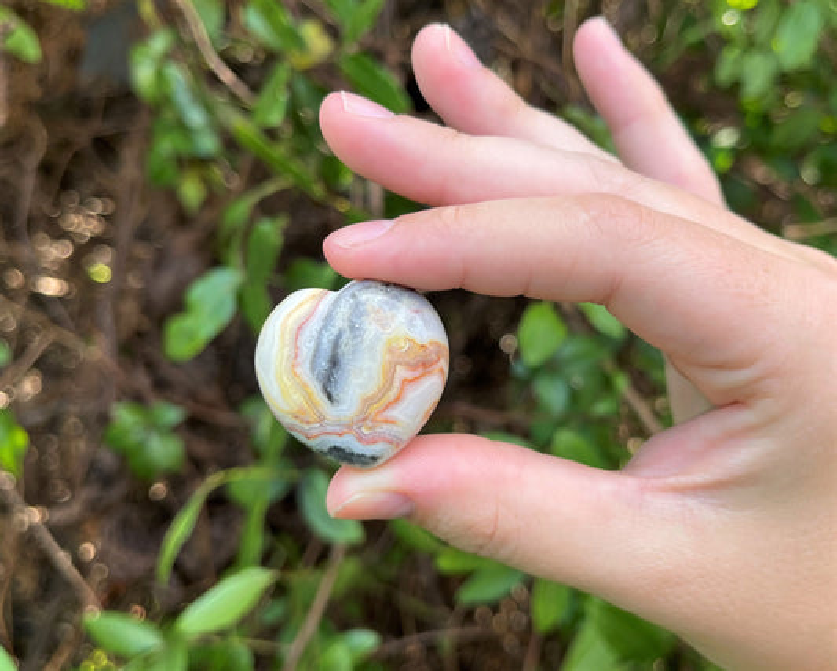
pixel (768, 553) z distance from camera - 18 cm
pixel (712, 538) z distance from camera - 18 cm
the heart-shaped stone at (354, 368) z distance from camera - 18 cm
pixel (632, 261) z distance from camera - 17 cm
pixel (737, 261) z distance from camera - 17 cm
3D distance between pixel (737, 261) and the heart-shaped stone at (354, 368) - 6 cm
